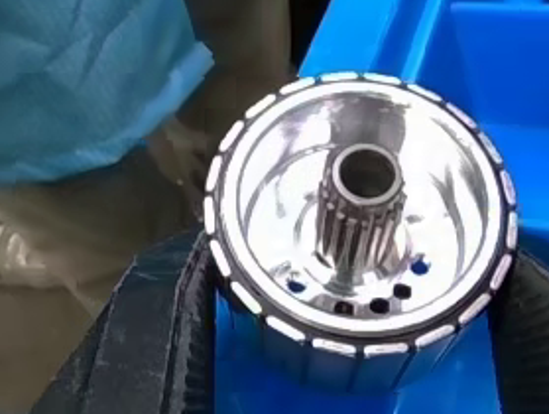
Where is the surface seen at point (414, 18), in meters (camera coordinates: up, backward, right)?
(0.035, -0.142, 0.026)

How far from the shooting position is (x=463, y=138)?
9.4 cm

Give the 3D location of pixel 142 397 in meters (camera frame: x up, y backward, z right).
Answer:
(-0.016, -0.067, -0.012)

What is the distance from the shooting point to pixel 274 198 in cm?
9.6

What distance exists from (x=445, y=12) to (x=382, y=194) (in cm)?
7.2

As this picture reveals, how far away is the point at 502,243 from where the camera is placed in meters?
0.09

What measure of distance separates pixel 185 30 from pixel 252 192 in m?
0.43

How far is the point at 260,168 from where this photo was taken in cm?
9.5

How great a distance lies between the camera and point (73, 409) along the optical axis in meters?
0.07

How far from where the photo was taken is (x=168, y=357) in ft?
0.23

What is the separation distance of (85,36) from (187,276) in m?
0.37

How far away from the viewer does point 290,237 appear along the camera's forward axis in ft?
0.31

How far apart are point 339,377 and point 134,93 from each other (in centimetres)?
40.5

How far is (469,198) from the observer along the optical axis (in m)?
0.09

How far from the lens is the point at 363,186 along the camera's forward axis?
0.09m

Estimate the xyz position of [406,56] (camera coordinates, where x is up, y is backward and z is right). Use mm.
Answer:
(27, -139, 24)

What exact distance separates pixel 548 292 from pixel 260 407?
4.3 centimetres

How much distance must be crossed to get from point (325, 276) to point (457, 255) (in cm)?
1.6
